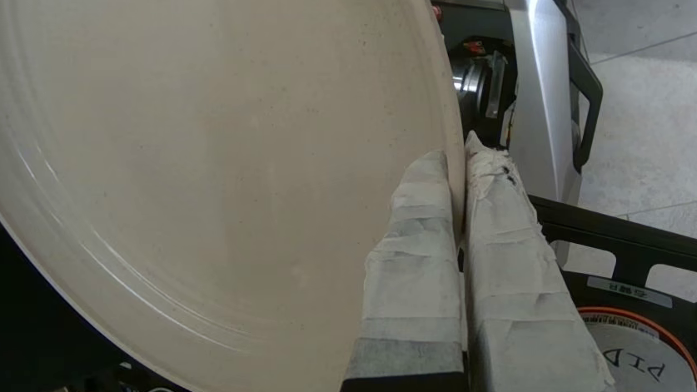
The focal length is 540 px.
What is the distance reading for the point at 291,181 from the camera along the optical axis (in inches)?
7.40

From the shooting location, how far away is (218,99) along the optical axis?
189mm

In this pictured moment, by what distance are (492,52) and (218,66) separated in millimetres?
818

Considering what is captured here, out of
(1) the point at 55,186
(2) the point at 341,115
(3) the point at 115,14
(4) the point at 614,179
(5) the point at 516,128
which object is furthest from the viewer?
(4) the point at 614,179

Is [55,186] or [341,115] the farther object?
[55,186]

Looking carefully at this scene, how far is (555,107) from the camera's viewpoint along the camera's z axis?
85.8 centimetres

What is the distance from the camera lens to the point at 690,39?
92.1cm

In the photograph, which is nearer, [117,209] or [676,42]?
[117,209]

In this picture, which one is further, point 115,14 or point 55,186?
point 55,186

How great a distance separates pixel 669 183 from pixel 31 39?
1.139 m

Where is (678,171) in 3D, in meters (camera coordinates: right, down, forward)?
(0.673, -0.050, 1.019)

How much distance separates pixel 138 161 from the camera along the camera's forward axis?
216 millimetres

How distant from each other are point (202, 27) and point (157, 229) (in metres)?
0.086

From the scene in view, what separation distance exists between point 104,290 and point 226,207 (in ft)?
0.206

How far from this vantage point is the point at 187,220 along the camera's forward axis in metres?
0.219

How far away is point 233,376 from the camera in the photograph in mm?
210

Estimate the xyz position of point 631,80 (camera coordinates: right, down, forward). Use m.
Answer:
(0.559, -0.229, 0.996)

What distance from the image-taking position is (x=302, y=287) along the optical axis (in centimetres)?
20.0

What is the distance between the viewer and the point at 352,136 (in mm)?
164

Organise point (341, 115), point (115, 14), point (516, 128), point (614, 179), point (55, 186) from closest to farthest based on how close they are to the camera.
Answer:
point (341, 115) < point (115, 14) < point (55, 186) < point (516, 128) < point (614, 179)

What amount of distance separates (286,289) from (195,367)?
48 mm

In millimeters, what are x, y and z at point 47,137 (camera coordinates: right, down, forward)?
(-113, -22, 217)

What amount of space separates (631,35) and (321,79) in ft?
3.322
